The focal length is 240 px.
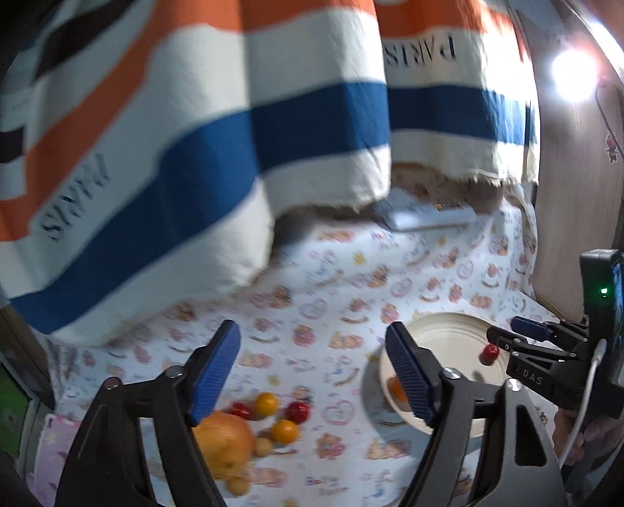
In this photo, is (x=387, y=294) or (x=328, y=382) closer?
(x=328, y=382)

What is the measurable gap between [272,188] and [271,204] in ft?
0.050

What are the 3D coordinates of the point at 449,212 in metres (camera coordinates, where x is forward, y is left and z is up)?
(0.281, -0.188, 0.064)

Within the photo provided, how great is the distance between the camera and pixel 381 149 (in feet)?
0.621

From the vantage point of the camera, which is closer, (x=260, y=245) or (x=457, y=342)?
(x=260, y=245)

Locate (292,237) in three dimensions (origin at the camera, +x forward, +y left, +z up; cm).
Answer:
(28.2, 2.2, 2.7)

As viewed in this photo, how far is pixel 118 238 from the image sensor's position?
175 millimetres

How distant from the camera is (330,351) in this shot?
313mm

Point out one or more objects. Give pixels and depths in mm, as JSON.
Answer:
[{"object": "large fruit", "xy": [224, 439], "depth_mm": 145}, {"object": "red fruit", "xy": [488, 354], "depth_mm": 230}]

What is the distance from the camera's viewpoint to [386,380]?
23.3 centimetres

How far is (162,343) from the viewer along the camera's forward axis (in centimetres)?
29.1

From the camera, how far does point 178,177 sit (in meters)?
0.129

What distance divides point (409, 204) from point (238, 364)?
0.355 meters

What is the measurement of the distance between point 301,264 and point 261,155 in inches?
5.27

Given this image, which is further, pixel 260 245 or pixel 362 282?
pixel 362 282

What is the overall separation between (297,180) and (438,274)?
0.261m

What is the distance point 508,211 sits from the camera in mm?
320

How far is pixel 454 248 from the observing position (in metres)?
0.319
